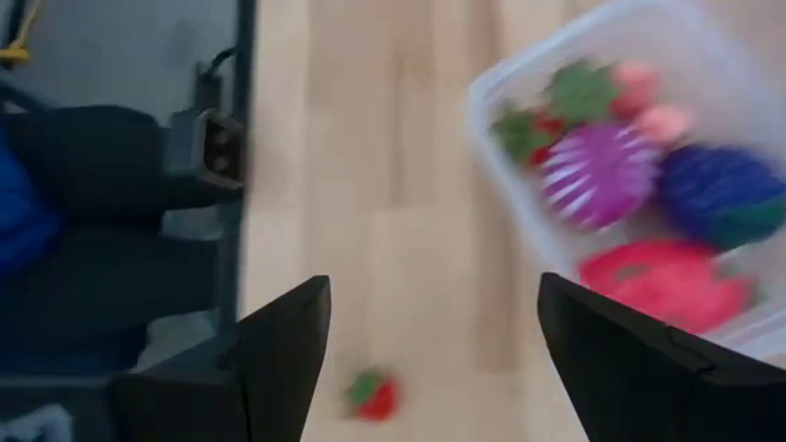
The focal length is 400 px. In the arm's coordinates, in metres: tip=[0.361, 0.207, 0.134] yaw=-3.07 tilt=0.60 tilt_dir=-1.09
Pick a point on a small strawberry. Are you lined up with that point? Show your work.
Small strawberry: at (372, 393)
Spot straight below the gripper: (472, 295)
Offset right in the image ~ -0.055 m
Offset up in the image ~ -0.054 m
Image right, in the arm's axes = (cos(yaw), sin(yaw)) = (cos(-3.07), sin(-3.07)) = (-0.997, -0.072)
Image up, in the arm's axes = (-sin(yaw), cos(yaw)) = (0.072, -0.997)
Move = offset right * image right + offset up * image up = -0.055 * (-0.997, -0.072) + (-0.054) * (0.072, -0.997) = (0.051, 0.058) m
Target = tip + move = (0.361, 0.207) + (0.051, 0.058) = (0.412, 0.265) m
Distance to move = sqrt(0.051**2 + 0.058**2) = 0.077 m
Lined up (within 0.02 m)? 0.077 >= 0.02, so no
